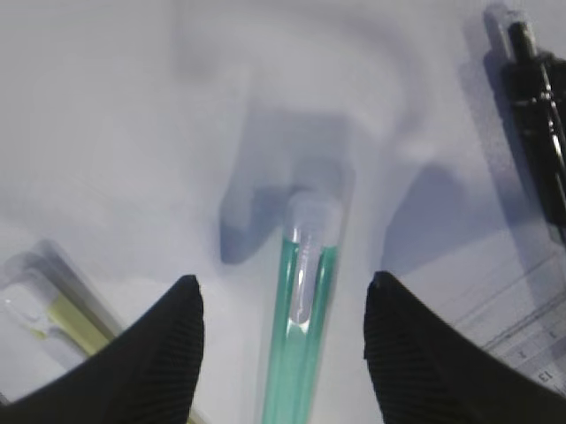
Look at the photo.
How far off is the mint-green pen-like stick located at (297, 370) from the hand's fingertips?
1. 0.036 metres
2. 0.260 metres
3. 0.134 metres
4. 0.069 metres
1. 0.036 metres
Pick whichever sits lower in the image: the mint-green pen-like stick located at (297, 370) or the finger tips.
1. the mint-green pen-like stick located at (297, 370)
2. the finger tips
1. the mint-green pen-like stick located at (297, 370)
